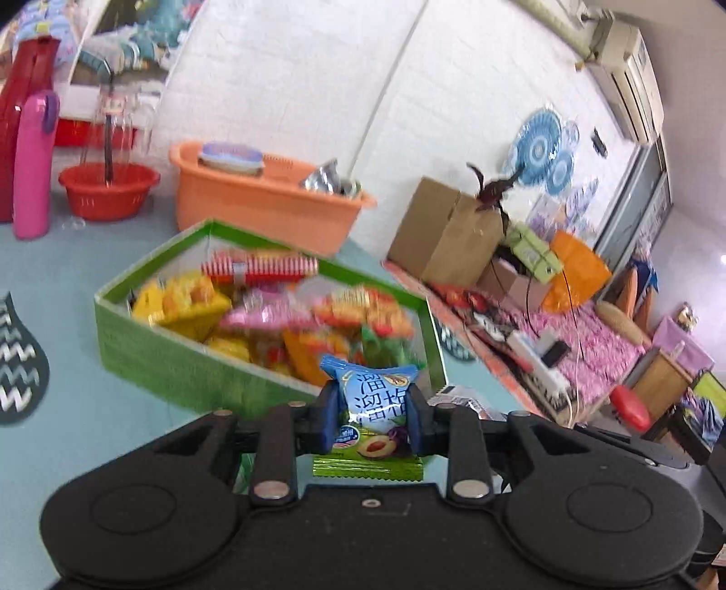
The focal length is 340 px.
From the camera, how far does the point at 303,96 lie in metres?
0.551

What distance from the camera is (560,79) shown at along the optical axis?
82.0 cm

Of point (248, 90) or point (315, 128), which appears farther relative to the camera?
point (315, 128)

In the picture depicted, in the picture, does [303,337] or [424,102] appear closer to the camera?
[303,337]

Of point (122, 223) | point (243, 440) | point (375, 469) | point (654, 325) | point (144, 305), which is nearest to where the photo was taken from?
point (243, 440)

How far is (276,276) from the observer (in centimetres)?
25.6

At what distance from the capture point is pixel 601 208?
152.3 cm

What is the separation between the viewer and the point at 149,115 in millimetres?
392

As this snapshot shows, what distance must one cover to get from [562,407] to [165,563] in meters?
0.726

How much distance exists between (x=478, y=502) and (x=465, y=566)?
16 mm

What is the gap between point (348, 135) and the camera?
2.140 feet

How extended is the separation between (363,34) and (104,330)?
681 millimetres

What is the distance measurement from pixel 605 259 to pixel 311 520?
2.566 metres

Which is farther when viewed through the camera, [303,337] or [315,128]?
[315,128]

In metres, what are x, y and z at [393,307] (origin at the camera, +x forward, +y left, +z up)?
(0.284, -0.017, 0.003)

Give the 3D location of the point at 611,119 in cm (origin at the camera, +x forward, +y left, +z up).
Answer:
(109.1, -111.3, 89.7)

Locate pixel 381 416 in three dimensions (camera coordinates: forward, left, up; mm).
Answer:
(127, -3, -41)

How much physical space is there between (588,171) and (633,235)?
138.2 centimetres

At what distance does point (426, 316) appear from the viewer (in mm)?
367

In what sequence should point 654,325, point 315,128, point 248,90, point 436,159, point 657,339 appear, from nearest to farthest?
1. point 248,90
2. point 315,128
3. point 436,159
4. point 657,339
5. point 654,325

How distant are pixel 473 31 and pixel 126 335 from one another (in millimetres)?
922

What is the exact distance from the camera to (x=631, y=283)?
207.1cm

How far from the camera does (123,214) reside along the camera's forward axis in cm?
38.8
